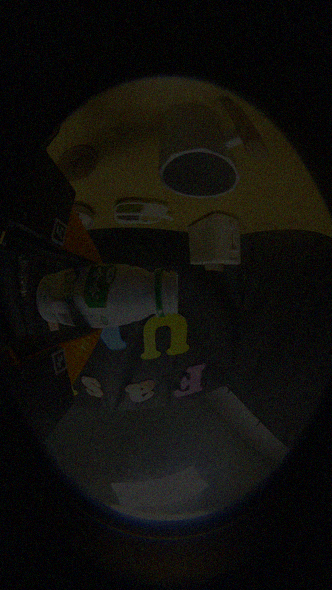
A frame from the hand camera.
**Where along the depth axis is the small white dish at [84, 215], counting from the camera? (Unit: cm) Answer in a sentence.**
The distance between the lens and the small white dish at [84, 215] is 28.9 centimetres.

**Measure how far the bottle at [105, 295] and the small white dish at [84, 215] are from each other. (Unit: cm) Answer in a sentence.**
As the crow flies, the bottle at [105, 295] to the small white dish at [84, 215] is 32.8 centimetres.

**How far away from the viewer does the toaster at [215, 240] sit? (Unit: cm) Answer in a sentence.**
The estimated depth of the toaster at [215, 240] from the camera is 36.9 centimetres.

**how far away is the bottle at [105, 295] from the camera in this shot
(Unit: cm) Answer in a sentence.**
The range from the camera to the bottle at [105, 295] is 9.6 centimetres.

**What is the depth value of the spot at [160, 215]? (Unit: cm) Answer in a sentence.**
The z-distance from the camera to the spot at [160, 215] is 38.6 centimetres.

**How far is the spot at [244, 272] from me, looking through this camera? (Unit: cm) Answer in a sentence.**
The range from the camera to the spot at [244, 272] is 73.0 centimetres.

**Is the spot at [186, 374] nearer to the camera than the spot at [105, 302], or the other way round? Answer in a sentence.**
Of the spot at [105, 302] and the spot at [186, 374], the camera is closer to the spot at [105, 302].

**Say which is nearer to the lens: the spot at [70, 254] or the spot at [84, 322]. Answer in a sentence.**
Between the spot at [70, 254] and the spot at [84, 322], the one more in the foreground is the spot at [70, 254].

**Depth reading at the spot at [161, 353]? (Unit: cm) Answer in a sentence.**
The camera sees the spot at [161, 353] at a depth of 78.6 centimetres.

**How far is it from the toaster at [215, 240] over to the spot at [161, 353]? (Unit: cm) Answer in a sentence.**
The straight-line distance between the toaster at [215, 240] and the spot at [161, 353] is 64.1 centimetres.

